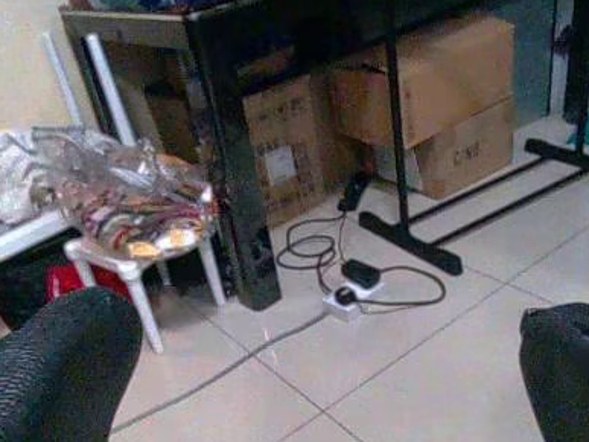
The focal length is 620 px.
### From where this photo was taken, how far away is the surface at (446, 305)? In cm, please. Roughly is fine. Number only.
137

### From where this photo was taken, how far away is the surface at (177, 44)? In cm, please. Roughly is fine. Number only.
122

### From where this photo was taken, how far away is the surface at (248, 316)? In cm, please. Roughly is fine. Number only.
145

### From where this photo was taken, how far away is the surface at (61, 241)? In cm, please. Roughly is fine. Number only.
150

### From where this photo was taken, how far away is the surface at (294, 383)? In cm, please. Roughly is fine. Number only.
124

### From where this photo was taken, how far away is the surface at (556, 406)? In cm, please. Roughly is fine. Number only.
9

